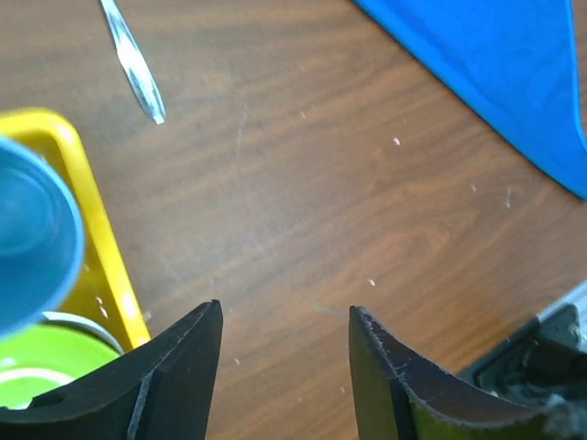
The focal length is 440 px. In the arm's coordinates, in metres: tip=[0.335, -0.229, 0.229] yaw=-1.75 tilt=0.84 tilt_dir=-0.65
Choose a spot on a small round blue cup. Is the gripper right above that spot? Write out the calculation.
Small round blue cup: at (11, 222)
Spot straight below the gripper: (167, 242)
Offset right in the image ≈ -0.099 m
Offset up in the image ≈ 0.020 m
Image right, in the arm's axes = (cos(yaw), sin(yaw)) = (cos(-1.75), sin(-1.75)) = (-0.178, -0.984)
Image up, in the arm's axes = (-sin(yaw), cos(yaw)) = (0.984, -0.178)
Move = offset right × image right + offset up × image up = -0.099 × (-0.178, -0.984) + 0.020 × (0.984, -0.178) = (0.037, 0.094) m
New position = tip + move = (0.335, -0.229) + (0.037, 0.094) = (0.372, -0.135) m
Distance to move = √(0.037² + 0.094²) = 0.101 m
Lined up (within 0.02 m)? 0.101 ≥ 0.02, so no
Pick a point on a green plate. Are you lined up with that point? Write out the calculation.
Green plate: at (1, 374)
Spot straight below the gripper: (167, 242)
Offset right in the image ≈ -0.103 m
Offset up in the image ≈ -0.061 m
Image right, in the arm's axes = (cos(yaw), sin(yaw)) = (cos(-1.75), sin(-1.75)) = (-0.178, -0.984)
Image up, in the arm's axes = (-sin(yaw), cos(yaw)) = (0.984, -0.178)
Move = offset right × image right + offset up × image up = -0.103 × (-0.178, -0.984) + (-0.061) × (0.984, -0.178) = (-0.042, 0.112) m
New position = tip + move = (0.335, -0.229) + (-0.042, 0.112) = (0.293, -0.117) m
Distance to move = √((-0.042)² + 0.112²) = 0.120 m
Lined up (within 0.02 m)? 0.120 ≥ 0.02, so no
